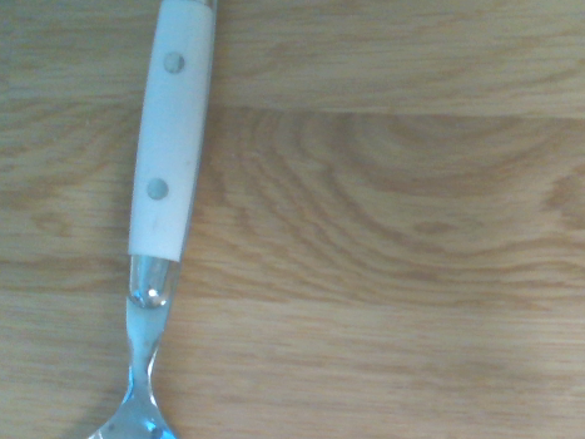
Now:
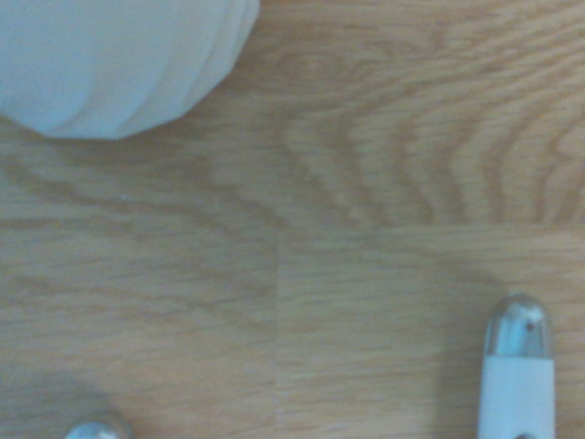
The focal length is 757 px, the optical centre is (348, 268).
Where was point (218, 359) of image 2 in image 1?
out of view
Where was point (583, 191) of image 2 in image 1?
out of view
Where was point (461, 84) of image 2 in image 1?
out of view
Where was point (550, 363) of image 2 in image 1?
[207, 9]
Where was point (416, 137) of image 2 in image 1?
out of view
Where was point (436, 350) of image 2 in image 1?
[139, 13]
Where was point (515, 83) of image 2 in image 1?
out of view
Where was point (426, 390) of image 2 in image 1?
[129, 43]
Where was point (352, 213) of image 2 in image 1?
out of view
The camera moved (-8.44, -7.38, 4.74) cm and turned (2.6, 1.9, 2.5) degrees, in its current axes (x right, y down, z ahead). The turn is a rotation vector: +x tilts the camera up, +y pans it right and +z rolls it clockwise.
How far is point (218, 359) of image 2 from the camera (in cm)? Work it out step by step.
Match in image 1: out of view, so can't triangulate
Depth: about 15.9 cm
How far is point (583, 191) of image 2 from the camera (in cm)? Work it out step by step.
Match in image 1: out of view, so can't triangulate
Depth: about 16.4 cm
